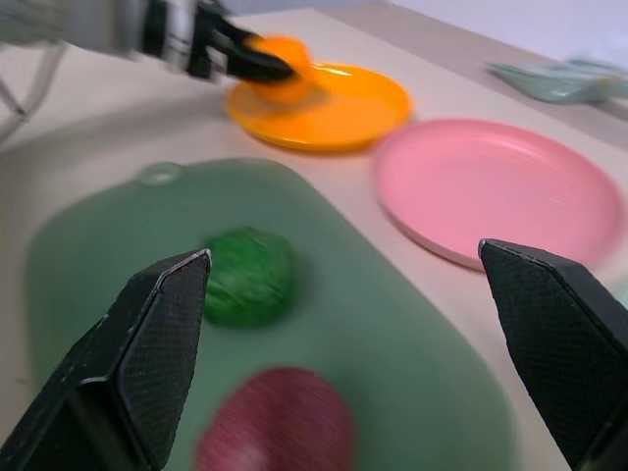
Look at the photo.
Along the optical axis, what's the offset from the spot at pixel x=236, y=403 to the spot at pixel x=257, y=266 in centimetres? Roughly is fine. Reply in plain English.
The range offset of the spot at pixel x=257, y=266 beyond the spot at pixel x=236, y=403 is 5 centimetres.
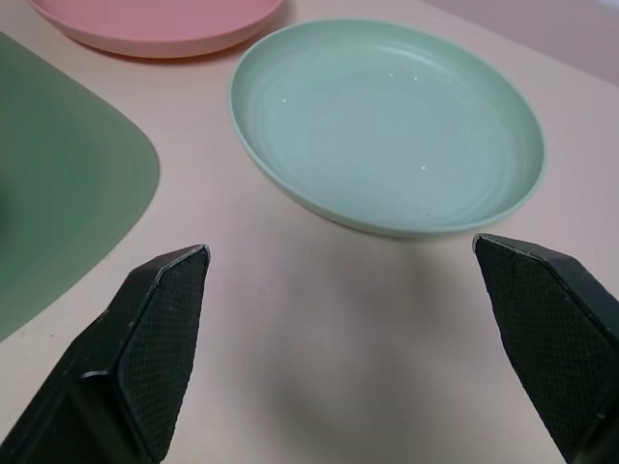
Along the optical axis, what's the offset from the spot at pixel x=385, y=332 to the spot at pixel x=330, y=104 in centimetres? Roughly is fine. Reply in plain English.
The range offset of the spot at pixel x=330, y=104 beyond the spot at pixel x=385, y=332 is 9 centimetres.
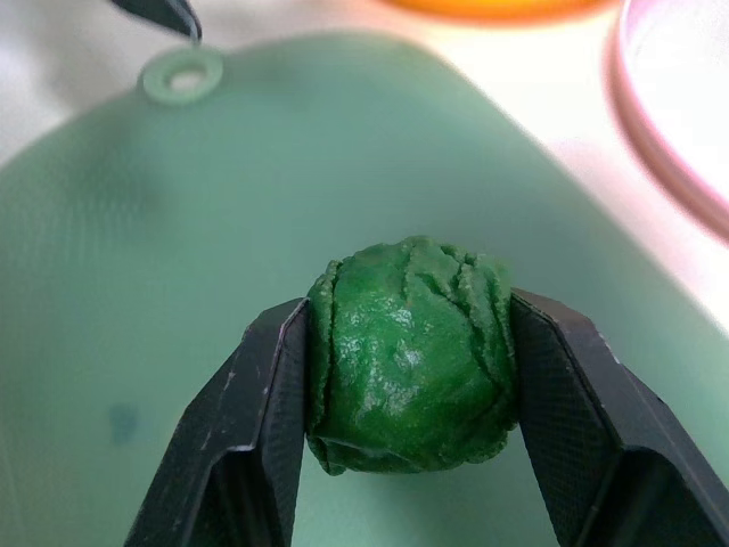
Along the optical axis, what's the offset from the spot at pixel x=504, y=372 to the spot at pixel x=583, y=168 in centimetres? Roughly is fine. Reply in plain English.
The range offset of the spot at pixel x=583, y=168 beyond the spot at pixel x=504, y=372 is 10 centimetres.
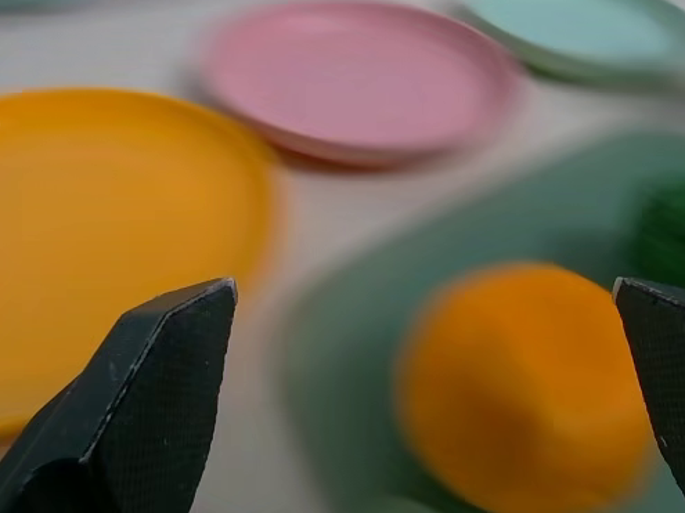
Along the optical axis, what's the offset from the spot at pixel x=86, y=383 to the spot at pixel x=453, y=309 in centimetres? Roughly is fine. Reply in plain English.
The range offset of the spot at pixel x=453, y=309 beyond the spot at pixel x=86, y=383 is 8 centimetres.
